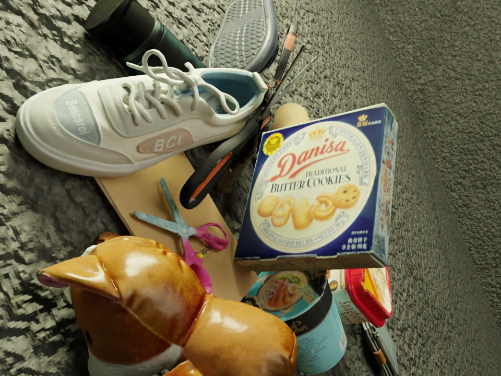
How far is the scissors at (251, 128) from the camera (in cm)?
52.7
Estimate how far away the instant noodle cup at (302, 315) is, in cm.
60.4
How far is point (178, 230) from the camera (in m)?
0.488
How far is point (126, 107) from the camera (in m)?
0.408
